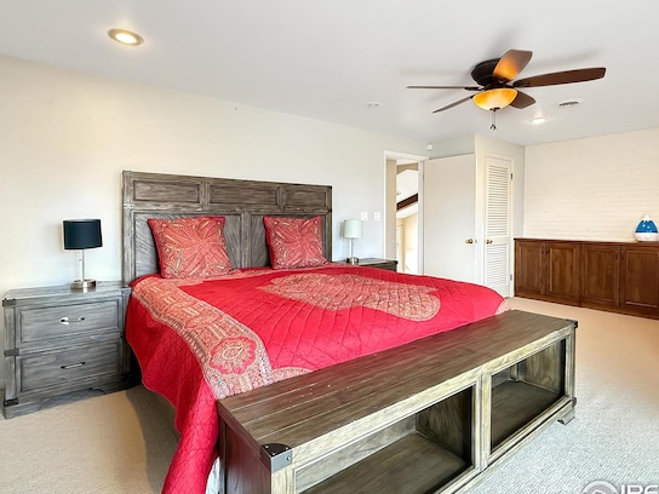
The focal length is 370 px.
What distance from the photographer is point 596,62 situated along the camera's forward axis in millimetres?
2619

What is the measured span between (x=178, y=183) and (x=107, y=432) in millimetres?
1984

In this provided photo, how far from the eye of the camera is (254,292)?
7.76ft

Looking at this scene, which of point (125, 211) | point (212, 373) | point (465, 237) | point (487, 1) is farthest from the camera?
point (465, 237)

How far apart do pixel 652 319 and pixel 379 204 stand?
11.6 ft

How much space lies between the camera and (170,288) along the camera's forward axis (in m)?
2.53

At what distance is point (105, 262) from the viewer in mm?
3101

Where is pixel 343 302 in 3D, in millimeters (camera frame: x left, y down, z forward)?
(-81, 306, 2072)

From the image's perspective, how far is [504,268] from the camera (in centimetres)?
548

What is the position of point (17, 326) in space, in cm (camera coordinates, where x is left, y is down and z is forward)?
(195, 49, 239)

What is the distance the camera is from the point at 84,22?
2.21 meters

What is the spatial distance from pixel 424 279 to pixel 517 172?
12.4 ft

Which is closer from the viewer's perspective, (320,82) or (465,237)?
(320,82)

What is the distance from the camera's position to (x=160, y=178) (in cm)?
322

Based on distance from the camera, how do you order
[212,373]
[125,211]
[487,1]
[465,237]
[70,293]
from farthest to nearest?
[465,237]
[125,211]
[70,293]
[487,1]
[212,373]

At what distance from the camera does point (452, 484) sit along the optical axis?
1.50 metres

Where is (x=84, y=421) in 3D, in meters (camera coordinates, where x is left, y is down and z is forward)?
(1.48, 1.05, 2.30)

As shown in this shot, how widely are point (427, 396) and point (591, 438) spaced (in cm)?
131

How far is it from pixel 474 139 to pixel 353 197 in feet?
6.14

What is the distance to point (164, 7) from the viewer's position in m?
2.04

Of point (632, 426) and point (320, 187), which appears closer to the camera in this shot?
point (632, 426)

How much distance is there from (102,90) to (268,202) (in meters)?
1.66

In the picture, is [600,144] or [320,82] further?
[600,144]
